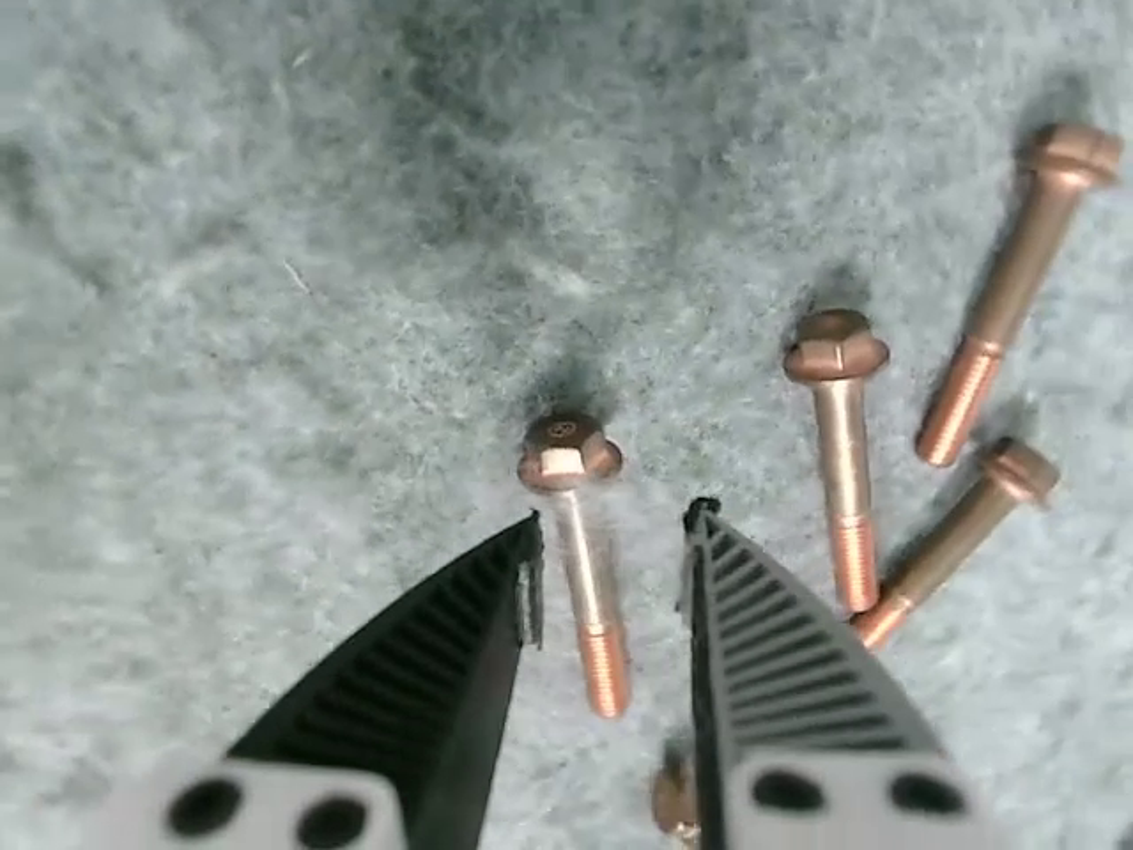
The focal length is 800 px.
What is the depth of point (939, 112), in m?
0.161
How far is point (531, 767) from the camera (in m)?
0.187
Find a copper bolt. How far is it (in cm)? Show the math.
Position in the image: (1075, 158)
Edge pixels: (944, 466), (1089, 127)
Apparent size = sqrt((1089 - 944)^2 + (466 - 127)^2) = 369 px
True size ≈ 7.5 cm
Depth = focal length * true size / apparent size = 800 * 7.5 / 369 = 16.3 cm
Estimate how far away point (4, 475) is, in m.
0.135
